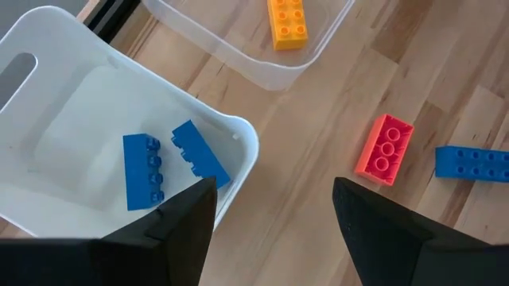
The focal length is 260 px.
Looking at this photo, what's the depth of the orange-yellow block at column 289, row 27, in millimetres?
~255 millimetres
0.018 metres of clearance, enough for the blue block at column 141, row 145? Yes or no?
no
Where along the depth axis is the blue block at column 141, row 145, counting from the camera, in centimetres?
~22.1 centimetres
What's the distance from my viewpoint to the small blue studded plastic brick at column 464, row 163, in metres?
~0.251 metres
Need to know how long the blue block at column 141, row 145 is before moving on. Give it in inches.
~2.5 inches
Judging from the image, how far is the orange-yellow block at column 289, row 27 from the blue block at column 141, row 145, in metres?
~0.179 metres
